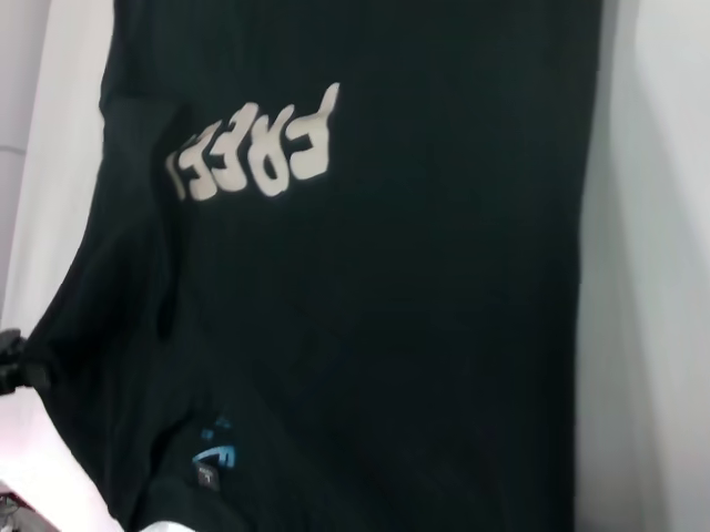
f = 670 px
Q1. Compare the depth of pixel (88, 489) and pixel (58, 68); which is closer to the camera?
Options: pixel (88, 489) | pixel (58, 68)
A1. pixel (88, 489)

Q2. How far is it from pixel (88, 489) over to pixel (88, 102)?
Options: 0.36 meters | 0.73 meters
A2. 0.36 meters

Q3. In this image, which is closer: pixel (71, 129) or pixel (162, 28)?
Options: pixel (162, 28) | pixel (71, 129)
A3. pixel (162, 28)

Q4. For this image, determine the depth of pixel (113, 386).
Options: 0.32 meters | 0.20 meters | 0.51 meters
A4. 0.51 meters

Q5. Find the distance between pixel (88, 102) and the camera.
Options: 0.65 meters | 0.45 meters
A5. 0.65 meters

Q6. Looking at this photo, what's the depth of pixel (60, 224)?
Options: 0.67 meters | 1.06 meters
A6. 0.67 meters

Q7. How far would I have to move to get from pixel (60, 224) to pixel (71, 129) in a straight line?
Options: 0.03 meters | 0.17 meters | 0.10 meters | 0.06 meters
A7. 0.10 meters

